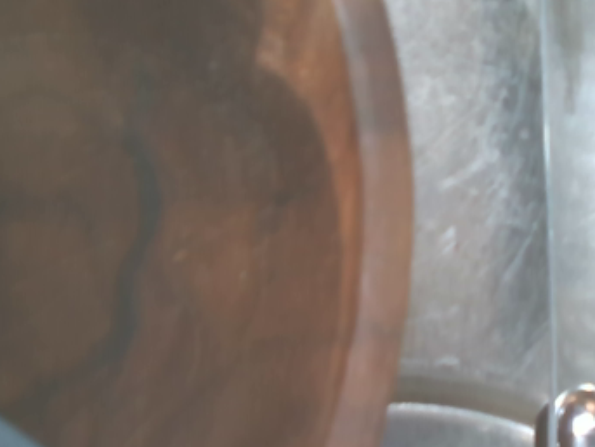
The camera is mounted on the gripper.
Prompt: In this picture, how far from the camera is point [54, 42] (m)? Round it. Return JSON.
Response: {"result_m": 0.16}

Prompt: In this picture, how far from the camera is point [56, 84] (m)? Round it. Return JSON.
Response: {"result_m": 0.16}

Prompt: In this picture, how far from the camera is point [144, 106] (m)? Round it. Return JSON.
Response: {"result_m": 0.16}

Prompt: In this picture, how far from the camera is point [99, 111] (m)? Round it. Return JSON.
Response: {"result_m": 0.16}

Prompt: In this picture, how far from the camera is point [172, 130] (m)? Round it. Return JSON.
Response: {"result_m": 0.16}

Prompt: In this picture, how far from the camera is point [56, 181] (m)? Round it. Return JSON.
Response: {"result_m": 0.16}

